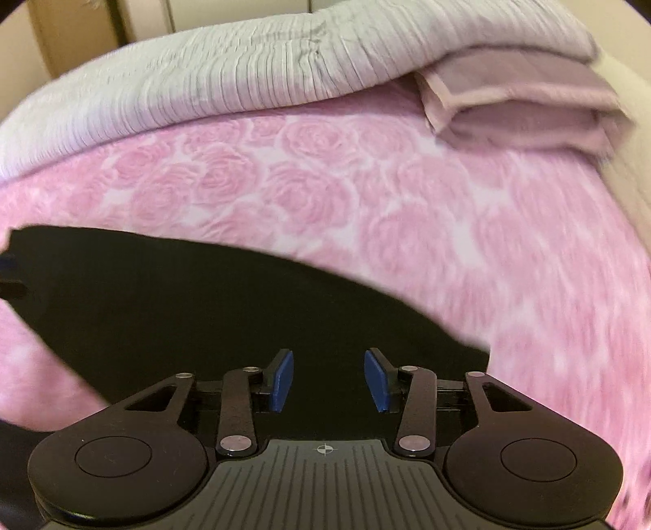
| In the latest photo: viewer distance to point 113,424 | 5.4 centimeters |
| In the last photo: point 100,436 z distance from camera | 5.0 centimeters |
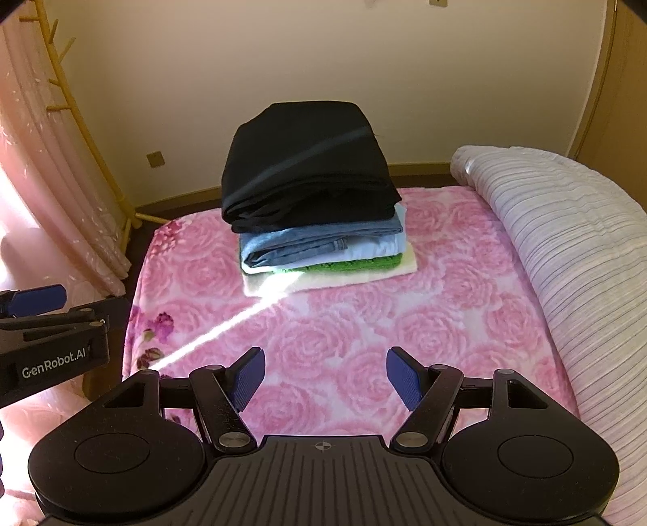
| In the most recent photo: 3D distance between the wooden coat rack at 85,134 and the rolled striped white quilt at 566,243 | 160.6 centimeters |
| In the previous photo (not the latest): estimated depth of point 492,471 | 4.4 centimeters |
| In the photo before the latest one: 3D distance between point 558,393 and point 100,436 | 34.4 centimeters |
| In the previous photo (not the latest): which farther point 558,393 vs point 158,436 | point 558,393 |
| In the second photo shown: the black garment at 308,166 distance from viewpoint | 35.4 centimeters |
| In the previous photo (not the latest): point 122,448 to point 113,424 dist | 1.0 centimeters |
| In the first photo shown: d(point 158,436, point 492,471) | 6.8 centimeters |
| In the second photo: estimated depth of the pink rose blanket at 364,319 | 52.0 centimeters |
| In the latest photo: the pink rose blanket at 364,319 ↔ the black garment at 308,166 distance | 28.1 centimeters |
